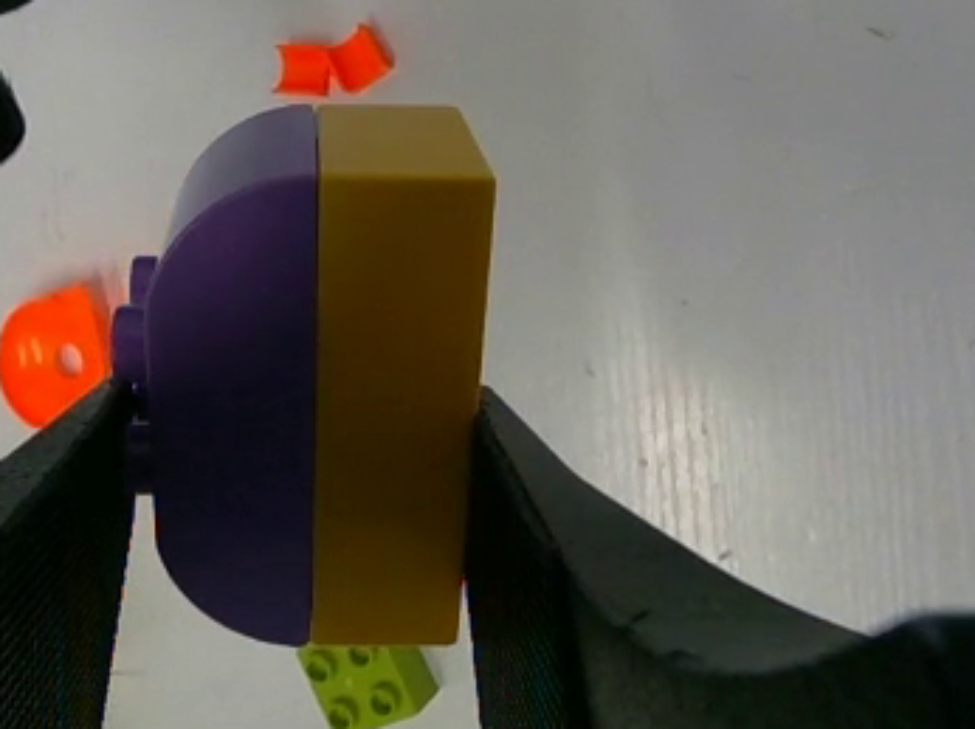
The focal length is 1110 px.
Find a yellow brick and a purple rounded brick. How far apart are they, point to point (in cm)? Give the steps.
Yellow brick: at (404, 370), depth: about 12.8 cm
Purple rounded brick: at (235, 370), depth: about 12.7 cm
Gap in the image plane: about 1.9 cm
Depth gap = 12.8 - 12.7 = 0.1 cm
Distance = sqrt(gap in the image plane^2 + depth gap^2) = sqrt(1.9^2 + 0.1^2) = 1.9 cm
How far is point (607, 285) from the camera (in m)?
0.321
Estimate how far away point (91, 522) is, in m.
0.118
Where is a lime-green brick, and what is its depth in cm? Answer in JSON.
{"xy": [376, 685], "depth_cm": 33.8}
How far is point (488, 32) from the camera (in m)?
0.332
